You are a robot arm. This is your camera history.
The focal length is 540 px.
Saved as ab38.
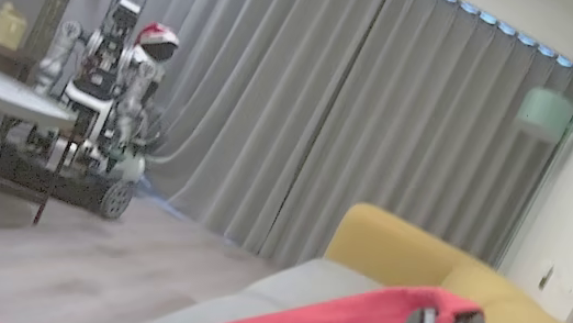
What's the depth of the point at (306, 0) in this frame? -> 3.55 m
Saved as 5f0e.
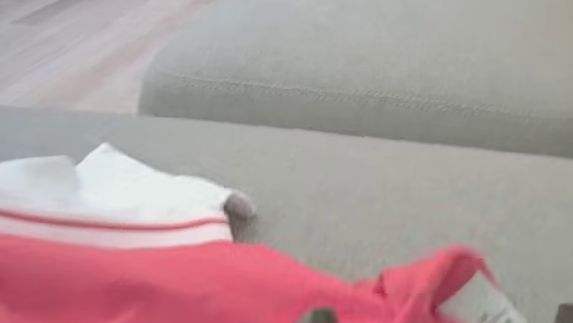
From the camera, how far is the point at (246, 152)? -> 0.42 m
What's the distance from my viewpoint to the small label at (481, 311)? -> 0.20 m
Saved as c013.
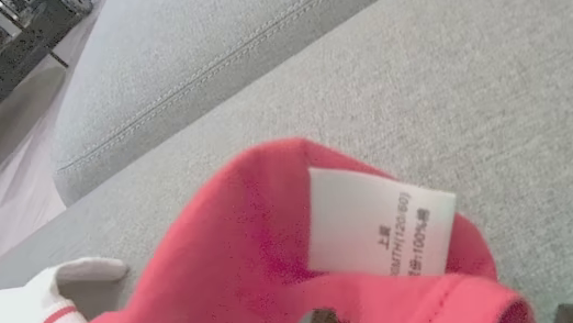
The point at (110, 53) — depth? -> 0.65 m
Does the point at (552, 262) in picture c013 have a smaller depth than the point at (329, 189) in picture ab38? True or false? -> true
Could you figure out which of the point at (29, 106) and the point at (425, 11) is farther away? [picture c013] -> the point at (29, 106)
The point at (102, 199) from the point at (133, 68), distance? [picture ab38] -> 0.60 m
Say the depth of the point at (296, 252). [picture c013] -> 0.12 m
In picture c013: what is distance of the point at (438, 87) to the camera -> 0.21 m
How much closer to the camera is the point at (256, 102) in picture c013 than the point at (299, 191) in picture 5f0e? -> 0.05 m
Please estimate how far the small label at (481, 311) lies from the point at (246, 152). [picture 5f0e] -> 0.25 m
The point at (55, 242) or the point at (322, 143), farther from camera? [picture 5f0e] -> the point at (322, 143)
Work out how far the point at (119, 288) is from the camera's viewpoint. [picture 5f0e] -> 0.27 m
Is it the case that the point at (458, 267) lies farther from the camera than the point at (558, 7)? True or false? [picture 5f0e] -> false
